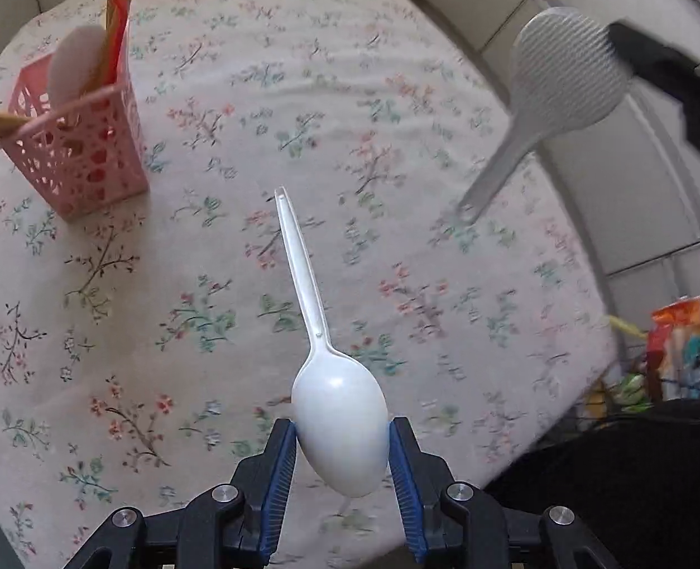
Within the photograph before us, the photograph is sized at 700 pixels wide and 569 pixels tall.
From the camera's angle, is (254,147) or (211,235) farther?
(254,147)

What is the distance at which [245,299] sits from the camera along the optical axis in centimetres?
20.6

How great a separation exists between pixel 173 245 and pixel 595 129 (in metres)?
0.877

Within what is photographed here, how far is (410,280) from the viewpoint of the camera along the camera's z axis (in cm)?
24.4

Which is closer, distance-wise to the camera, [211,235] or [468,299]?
[211,235]

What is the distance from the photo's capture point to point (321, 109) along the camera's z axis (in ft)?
0.877

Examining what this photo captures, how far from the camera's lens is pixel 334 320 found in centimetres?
21.9

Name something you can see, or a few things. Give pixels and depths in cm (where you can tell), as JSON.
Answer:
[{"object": "cloth", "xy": [208, 283], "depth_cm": 20.1}, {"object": "white scoop", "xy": [74, 68]}]

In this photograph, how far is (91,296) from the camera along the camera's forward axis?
175mm

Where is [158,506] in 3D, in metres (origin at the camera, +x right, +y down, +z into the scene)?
(-0.117, 0.128, 0.150)

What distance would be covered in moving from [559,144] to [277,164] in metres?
0.820

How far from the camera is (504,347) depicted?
25.5cm

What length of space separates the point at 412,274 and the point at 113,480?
9.67 inches

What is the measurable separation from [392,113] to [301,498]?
1.043 feet

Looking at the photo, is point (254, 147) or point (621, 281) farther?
point (621, 281)

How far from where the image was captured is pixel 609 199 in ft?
2.091

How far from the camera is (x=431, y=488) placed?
0.074 meters

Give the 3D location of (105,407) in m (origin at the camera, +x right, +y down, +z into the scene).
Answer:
(-0.148, 0.068, 0.159)
